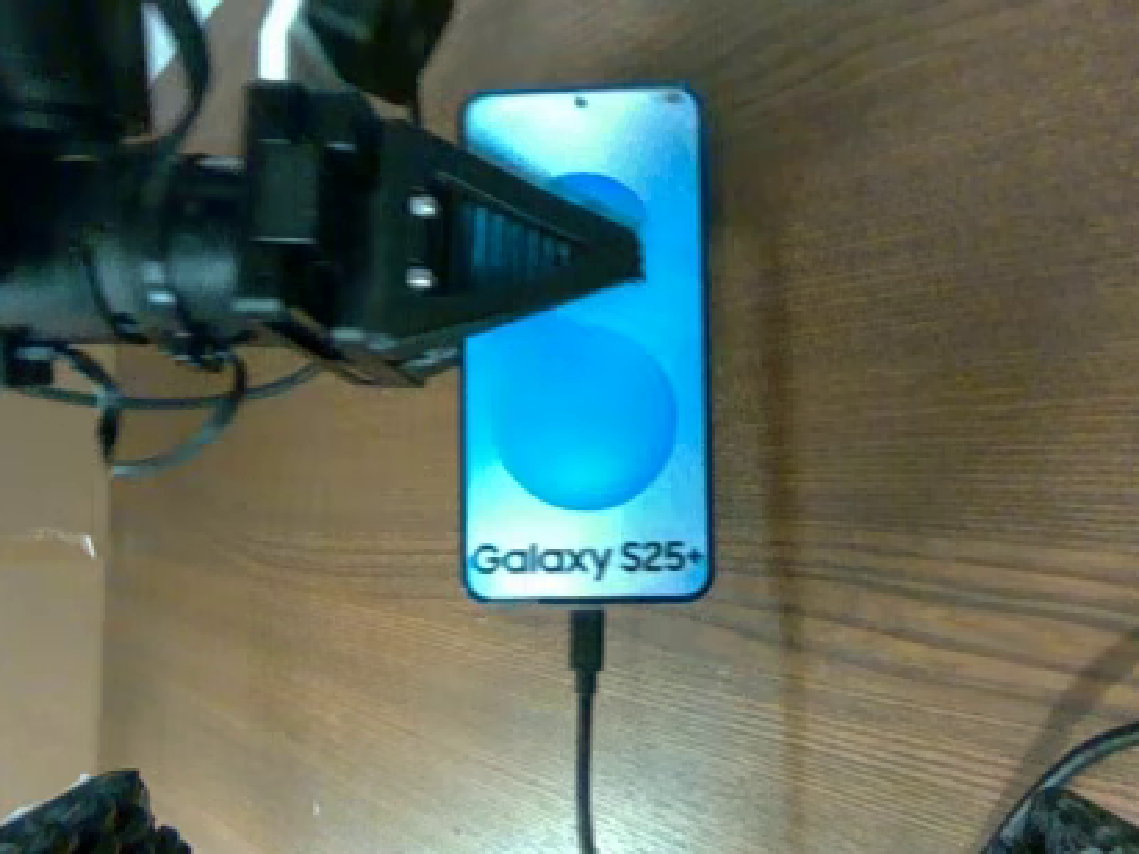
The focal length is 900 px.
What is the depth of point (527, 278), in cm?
22.8
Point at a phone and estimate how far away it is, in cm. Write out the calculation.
Location: (605, 151)
Edge pixels: (588, 90), (588, 600)
Size in pixels = 600 - 90 = 510 px
True size ≈ 13.5 cm
Depth = focal length * true size / size in pixels = 900 * 13.5 / 510 = 23.8 cm
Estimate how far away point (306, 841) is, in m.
0.505
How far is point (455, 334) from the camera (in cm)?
23.5
